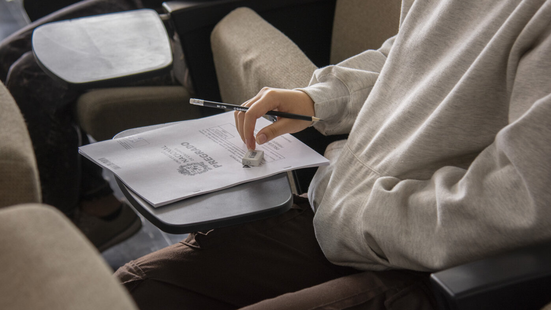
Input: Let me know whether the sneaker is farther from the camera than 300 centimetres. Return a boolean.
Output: False
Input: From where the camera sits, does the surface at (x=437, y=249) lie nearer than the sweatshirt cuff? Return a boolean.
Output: True
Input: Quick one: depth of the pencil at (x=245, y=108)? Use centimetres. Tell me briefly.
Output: The camera is 89.5 centimetres from the pencil at (x=245, y=108).
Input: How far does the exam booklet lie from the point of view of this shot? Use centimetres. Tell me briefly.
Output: About 86.2 centimetres.
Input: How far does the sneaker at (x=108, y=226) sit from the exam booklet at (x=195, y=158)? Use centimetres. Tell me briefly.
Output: I get 67.0 centimetres.
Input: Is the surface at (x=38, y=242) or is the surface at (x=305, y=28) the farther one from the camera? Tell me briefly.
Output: The surface at (x=305, y=28) is further.
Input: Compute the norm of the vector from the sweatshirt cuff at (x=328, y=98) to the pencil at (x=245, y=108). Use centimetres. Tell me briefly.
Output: Roughly 13.3 centimetres in a straight line.
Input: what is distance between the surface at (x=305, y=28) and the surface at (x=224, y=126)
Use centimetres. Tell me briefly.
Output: About 59.8 centimetres, straight-line.
